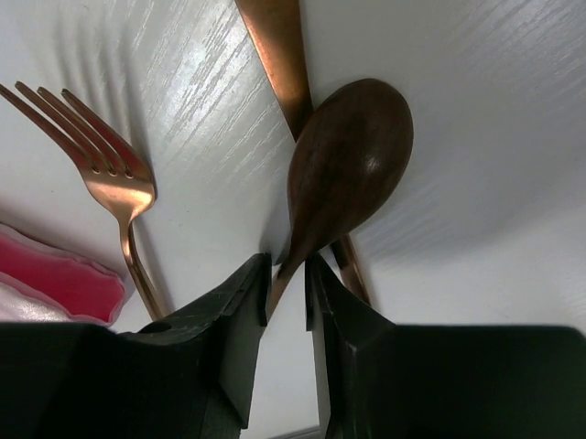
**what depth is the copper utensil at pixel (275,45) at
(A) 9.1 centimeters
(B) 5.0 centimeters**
(A)

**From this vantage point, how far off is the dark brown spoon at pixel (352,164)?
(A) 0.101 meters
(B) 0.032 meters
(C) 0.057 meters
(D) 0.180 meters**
(A)

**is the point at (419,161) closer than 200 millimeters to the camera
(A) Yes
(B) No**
(A)

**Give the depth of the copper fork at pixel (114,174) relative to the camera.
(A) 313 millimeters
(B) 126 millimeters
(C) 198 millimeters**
(B)

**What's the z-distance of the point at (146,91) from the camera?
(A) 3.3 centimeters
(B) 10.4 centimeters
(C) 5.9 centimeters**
(B)

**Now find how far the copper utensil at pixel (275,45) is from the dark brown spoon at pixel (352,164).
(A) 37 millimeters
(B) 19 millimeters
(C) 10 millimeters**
(A)

